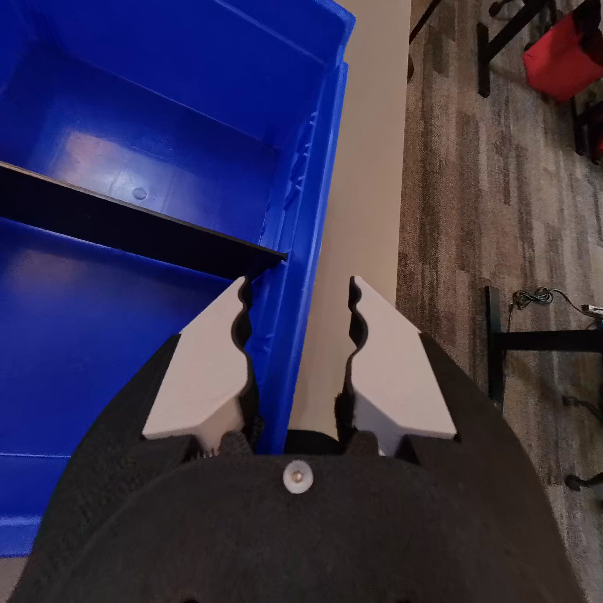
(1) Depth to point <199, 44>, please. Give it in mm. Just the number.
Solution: 165
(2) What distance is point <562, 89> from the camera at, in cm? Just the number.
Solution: 181.6
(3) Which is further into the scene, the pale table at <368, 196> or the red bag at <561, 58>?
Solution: red bag
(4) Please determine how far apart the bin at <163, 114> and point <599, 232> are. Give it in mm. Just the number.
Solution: 2829
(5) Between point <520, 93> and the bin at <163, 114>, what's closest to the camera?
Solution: bin at <163, 114>
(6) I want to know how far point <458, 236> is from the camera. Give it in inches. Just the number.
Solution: 51.7
